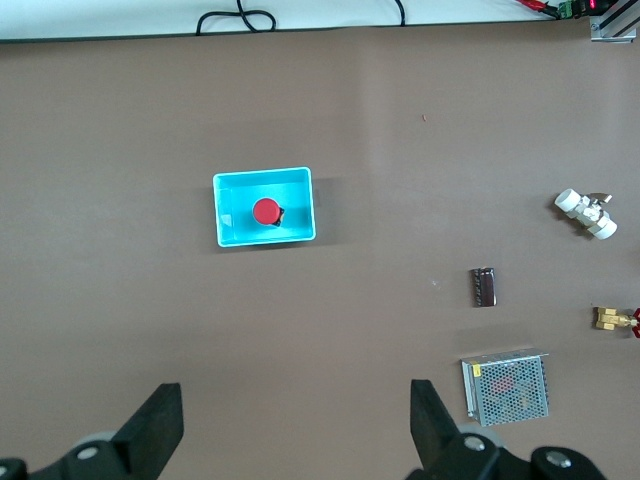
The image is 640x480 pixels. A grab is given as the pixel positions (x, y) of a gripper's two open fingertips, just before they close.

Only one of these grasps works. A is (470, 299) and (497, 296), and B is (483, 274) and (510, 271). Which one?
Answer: A

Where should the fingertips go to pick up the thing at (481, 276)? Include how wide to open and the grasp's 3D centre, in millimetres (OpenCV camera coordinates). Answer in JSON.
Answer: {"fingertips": [[469, 286], [496, 286]], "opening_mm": 44, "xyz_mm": [264, 69, 637]}

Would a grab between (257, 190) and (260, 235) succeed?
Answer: Yes

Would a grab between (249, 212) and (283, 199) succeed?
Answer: Yes

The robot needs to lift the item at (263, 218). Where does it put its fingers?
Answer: [[257, 228], [280, 196]]

